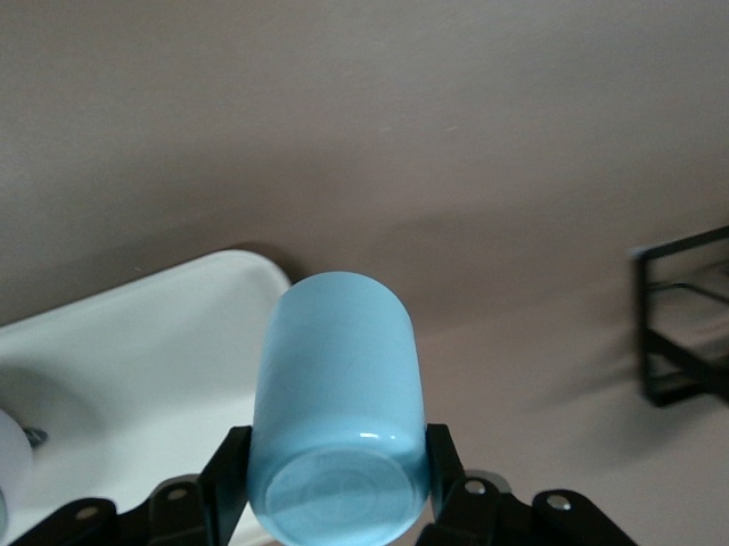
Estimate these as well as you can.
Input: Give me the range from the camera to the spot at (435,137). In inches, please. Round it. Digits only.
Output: 10
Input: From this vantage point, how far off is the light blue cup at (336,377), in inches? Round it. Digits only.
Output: 6
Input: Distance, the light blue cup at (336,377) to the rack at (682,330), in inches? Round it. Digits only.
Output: 12
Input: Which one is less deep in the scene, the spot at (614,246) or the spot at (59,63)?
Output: spot at (59,63)
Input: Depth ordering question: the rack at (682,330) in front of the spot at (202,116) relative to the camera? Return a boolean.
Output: False
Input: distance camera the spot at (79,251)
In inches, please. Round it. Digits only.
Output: 10
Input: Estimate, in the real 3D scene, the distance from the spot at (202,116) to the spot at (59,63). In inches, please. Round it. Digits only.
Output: 3
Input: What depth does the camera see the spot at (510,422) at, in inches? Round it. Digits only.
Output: 13
